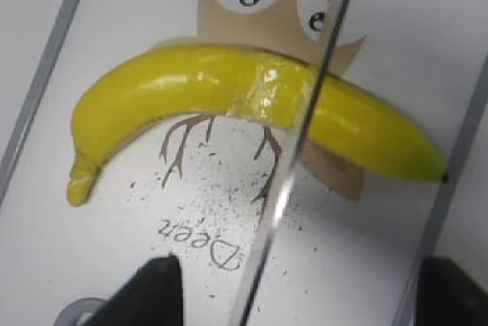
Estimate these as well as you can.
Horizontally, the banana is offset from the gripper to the left.
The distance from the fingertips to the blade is 207 millimetres.
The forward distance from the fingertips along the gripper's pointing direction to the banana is 185 millimetres.
